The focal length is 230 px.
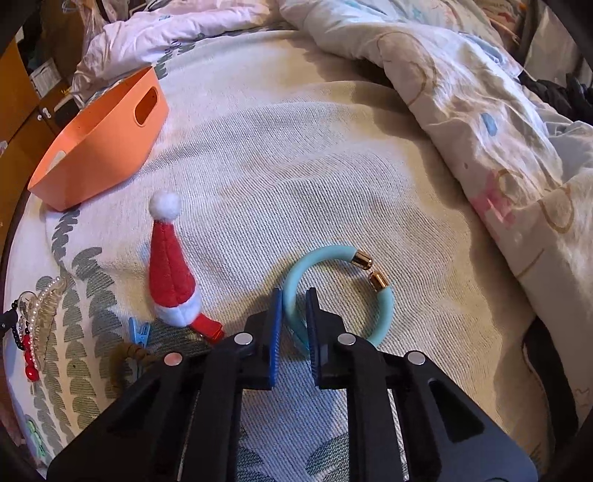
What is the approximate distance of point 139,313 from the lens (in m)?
0.12

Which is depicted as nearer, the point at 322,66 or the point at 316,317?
the point at 316,317

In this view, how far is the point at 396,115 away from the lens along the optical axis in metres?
0.19

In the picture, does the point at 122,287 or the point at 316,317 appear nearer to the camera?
the point at 316,317

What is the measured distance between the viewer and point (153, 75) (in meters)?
0.16

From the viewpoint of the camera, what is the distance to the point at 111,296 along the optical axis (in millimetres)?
124

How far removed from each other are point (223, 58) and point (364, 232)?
0.42m

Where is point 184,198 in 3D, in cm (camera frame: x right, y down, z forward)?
(-8.2, -3.0, 15.8)

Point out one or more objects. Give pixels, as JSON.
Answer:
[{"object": "turquoise bangle", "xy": [334, 260]}]

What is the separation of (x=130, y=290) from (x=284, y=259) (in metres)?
0.11

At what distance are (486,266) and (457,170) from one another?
0.08m

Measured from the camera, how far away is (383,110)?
7.72 inches

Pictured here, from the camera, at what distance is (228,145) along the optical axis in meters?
0.18

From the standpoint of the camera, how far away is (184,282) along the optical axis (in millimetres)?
103

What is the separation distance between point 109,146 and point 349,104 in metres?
0.23

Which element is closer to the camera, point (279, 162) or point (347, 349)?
point (347, 349)

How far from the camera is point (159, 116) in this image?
191 mm

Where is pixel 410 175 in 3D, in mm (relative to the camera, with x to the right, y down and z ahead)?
(89, -47, 153)
